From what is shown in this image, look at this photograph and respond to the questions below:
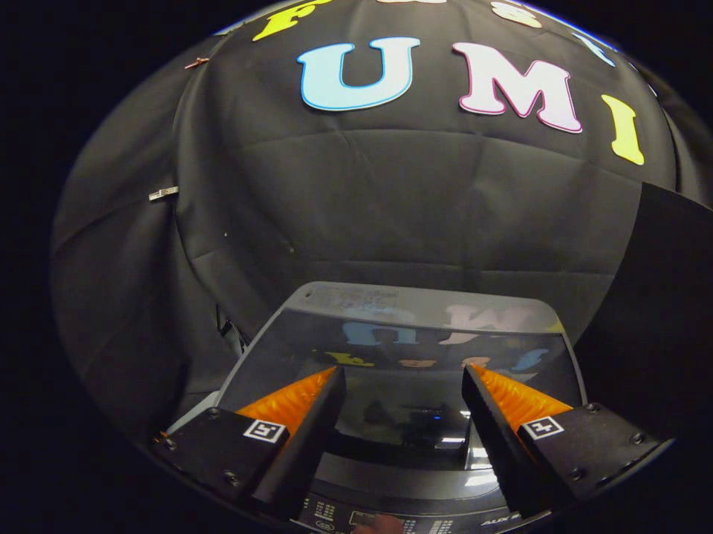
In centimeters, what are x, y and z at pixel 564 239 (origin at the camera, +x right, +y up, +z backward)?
(54.3, 9.4, -47.0)

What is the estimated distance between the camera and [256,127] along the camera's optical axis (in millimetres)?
504

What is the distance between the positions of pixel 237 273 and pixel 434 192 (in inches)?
26.84

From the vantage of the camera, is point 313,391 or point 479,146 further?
point 479,146

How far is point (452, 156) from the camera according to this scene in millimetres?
461

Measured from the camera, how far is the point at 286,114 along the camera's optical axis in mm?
477

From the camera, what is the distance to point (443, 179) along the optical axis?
49.2 cm

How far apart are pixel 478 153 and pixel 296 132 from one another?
434mm

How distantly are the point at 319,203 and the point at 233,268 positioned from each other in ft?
1.40

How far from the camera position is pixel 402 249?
58.7 centimetres

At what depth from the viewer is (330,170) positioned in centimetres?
53.1

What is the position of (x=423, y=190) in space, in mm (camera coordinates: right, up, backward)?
(146, 201, -513)

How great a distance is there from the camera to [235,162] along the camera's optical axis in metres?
0.56

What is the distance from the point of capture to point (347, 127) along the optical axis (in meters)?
0.47

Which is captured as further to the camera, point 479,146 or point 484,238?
point 484,238

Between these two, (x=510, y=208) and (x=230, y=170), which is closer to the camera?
(x=510, y=208)

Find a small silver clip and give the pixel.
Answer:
(163, 193)

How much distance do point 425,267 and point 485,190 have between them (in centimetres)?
26.8

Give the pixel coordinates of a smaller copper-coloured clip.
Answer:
(196,63)
